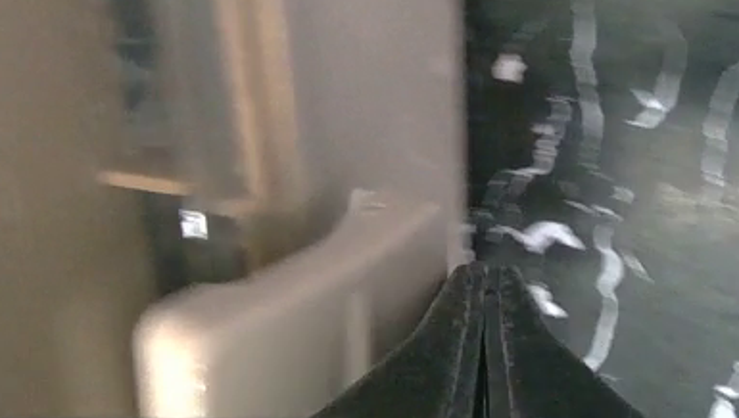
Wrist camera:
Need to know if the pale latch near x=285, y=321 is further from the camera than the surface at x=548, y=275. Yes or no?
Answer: No
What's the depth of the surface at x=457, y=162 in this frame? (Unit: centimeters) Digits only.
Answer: 22.8
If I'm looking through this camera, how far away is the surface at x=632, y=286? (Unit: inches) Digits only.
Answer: 8.8
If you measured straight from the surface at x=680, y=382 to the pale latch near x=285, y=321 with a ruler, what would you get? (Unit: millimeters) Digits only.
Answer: 158
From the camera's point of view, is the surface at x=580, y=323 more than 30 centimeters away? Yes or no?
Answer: No
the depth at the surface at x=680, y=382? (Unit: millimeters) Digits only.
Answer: 226
